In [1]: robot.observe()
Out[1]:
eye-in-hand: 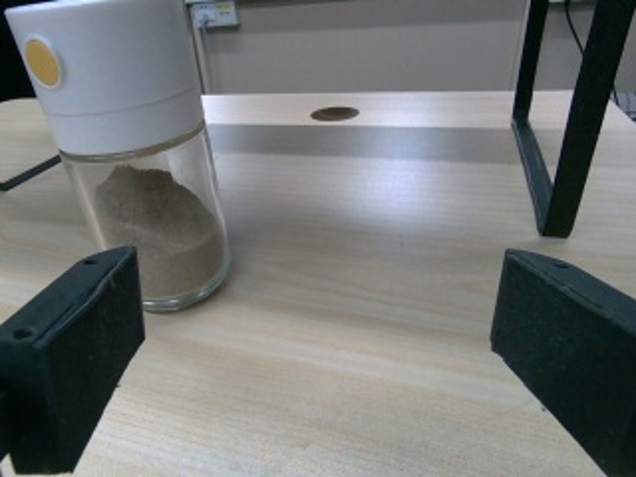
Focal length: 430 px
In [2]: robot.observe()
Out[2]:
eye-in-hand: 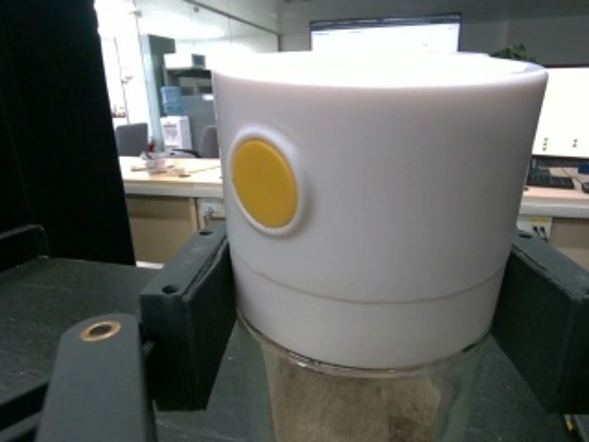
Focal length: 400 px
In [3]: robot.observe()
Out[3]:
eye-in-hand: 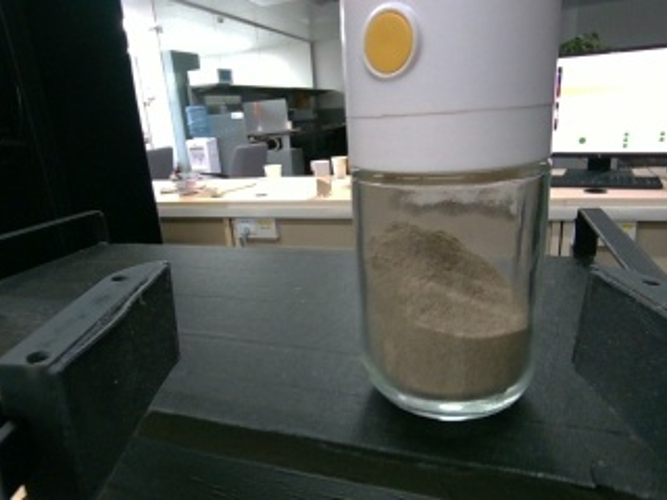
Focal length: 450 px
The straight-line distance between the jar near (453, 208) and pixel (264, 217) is 156 cm.
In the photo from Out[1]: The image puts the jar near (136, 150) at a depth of 20 cm.
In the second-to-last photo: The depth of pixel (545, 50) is 442 cm.
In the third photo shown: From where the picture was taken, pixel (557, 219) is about 132 cm away.
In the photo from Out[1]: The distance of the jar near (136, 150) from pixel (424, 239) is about 20 cm.
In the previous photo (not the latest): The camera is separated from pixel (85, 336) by 7 cm.
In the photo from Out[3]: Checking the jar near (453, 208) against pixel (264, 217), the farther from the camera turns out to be pixel (264, 217).
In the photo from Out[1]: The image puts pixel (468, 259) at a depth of 29 cm.
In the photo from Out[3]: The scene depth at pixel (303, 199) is 162 cm.
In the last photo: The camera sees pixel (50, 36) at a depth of 121 cm.
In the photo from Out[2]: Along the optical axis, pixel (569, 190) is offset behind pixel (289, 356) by 132 cm.
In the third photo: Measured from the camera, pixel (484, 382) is 14 cm away.
